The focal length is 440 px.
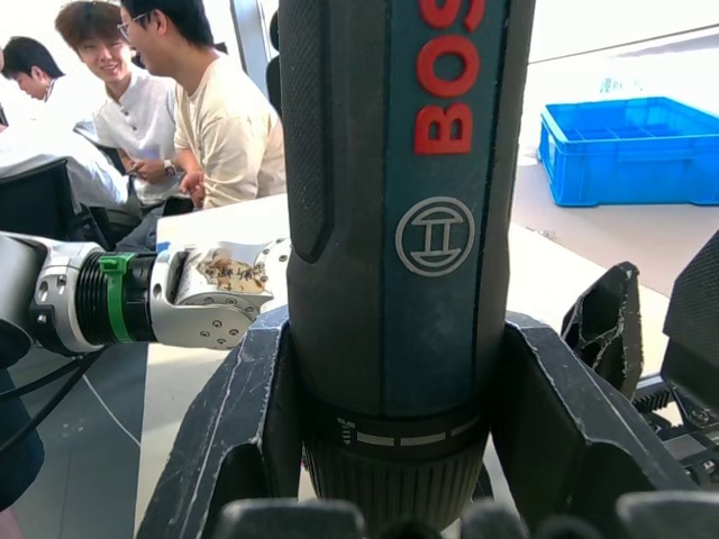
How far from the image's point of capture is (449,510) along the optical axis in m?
0.085

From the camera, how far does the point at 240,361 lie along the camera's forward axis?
6.7 cm

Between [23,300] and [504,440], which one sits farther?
[23,300]

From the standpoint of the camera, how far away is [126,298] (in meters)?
0.253

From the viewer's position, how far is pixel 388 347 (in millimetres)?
64

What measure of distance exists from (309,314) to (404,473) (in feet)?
0.107

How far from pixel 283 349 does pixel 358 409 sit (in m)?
0.015

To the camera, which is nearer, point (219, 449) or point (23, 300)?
point (219, 449)

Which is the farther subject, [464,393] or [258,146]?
[258,146]

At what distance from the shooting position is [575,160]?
19.38 inches

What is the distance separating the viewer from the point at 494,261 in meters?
0.064

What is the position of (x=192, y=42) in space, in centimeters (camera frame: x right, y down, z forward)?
(-38.1, -50.2, 97.2)

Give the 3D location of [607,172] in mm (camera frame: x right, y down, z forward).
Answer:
(277, -105, 489)

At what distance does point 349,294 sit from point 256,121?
1.051 metres

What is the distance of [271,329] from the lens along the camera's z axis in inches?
2.97

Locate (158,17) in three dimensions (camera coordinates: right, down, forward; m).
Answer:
(-0.434, -0.530, 0.921)

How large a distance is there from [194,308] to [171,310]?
0.045 feet

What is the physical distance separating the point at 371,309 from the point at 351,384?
14mm

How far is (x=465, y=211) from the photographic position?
0.060 metres

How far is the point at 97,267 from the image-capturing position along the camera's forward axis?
25.7cm

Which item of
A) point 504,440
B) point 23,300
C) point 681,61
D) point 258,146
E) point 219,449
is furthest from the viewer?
point 258,146

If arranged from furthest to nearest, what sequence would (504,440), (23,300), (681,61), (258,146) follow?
1. (258,146)
2. (681,61)
3. (23,300)
4. (504,440)

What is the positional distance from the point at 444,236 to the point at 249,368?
3.5cm
